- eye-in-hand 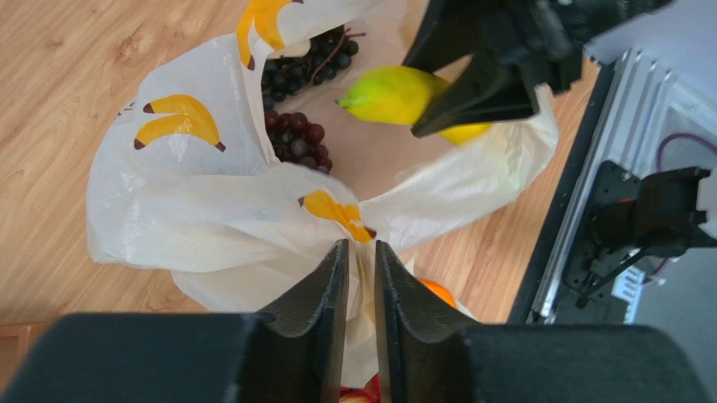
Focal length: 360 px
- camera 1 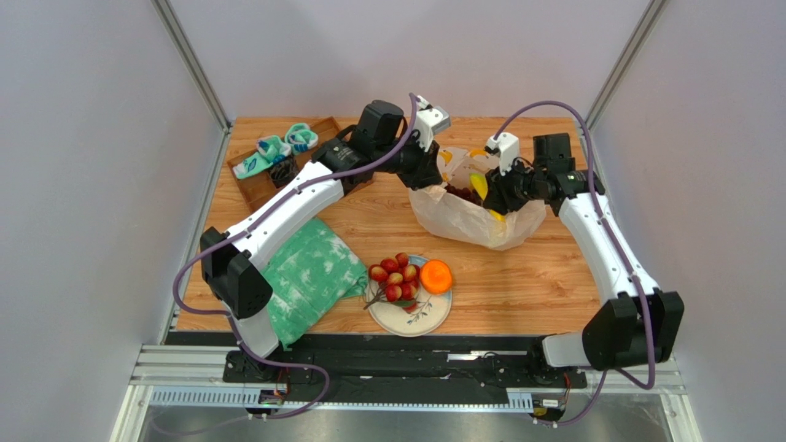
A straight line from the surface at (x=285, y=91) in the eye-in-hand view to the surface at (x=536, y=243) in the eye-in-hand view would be 0.376 m long.
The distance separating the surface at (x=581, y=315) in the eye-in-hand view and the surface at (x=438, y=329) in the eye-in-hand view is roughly 0.495 m.
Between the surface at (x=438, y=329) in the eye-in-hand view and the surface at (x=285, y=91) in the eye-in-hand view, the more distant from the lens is the surface at (x=285, y=91) in the eye-in-hand view.
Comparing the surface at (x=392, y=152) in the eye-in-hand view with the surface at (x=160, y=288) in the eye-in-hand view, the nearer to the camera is the surface at (x=160, y=288) in the eye-in-hand view.
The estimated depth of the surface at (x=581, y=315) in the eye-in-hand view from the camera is 0.468 m.
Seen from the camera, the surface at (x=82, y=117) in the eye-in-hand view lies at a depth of 0.391 m.
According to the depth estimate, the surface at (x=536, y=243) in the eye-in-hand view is 0.484 m from the camera.
